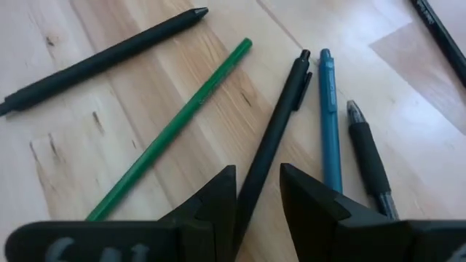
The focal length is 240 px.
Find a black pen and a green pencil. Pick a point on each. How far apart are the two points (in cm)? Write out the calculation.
Black pen: at (280, 124), depth ≈ 13.5 cm
Green pencil: at (175, 127), depth ≈ 13.8 cm
Offset in the image plane ≈ 6.1 cm
Depth offset = 13.8 − 13.5 = 0.3 cm
Straight-line distance = √(offset in the image plane² + depth offset²) = √(6.1² + 0.3²) = 6.1 cm
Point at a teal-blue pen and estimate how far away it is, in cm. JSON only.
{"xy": [329, 124], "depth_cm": 13.6}
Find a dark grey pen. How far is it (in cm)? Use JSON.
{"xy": [368, 156], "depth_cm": 12.6}
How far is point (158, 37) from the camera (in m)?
0.165
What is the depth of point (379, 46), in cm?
16.8
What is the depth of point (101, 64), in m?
0.154
